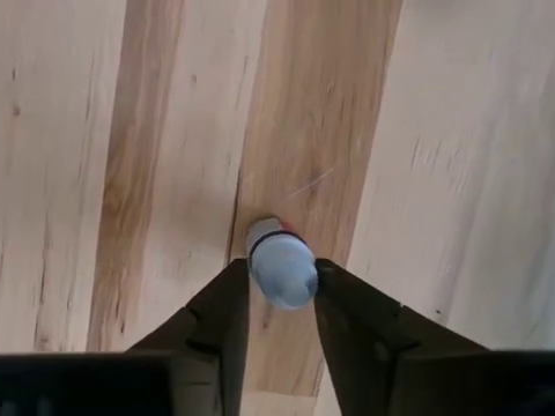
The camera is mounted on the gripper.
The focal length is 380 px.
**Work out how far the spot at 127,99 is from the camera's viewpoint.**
4.7 inches, roughly.

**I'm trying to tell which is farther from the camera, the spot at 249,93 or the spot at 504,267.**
I'd go with the spot at 504,267.

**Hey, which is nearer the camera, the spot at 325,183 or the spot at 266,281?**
The spot at 266,281 is nearer.

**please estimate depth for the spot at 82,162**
Somewhere near 4.7 inches.

